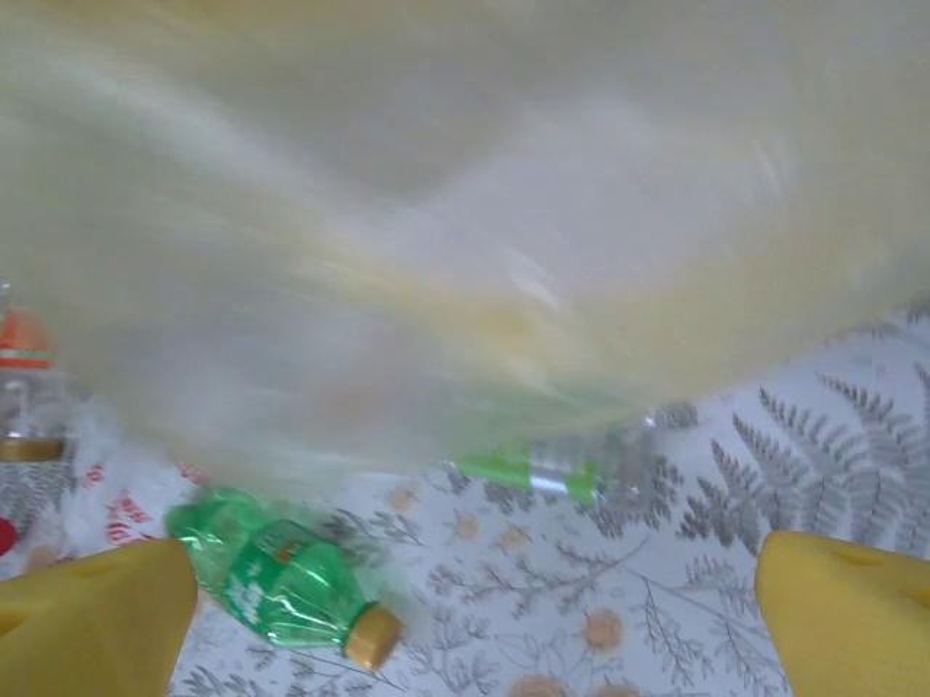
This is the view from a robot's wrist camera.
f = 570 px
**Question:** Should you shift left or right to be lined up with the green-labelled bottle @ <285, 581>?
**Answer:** Left

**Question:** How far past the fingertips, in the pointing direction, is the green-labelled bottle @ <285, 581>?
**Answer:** Around 0.156 m

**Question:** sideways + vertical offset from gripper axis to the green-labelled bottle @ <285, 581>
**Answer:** Left 0.100 m and down 0.174 m

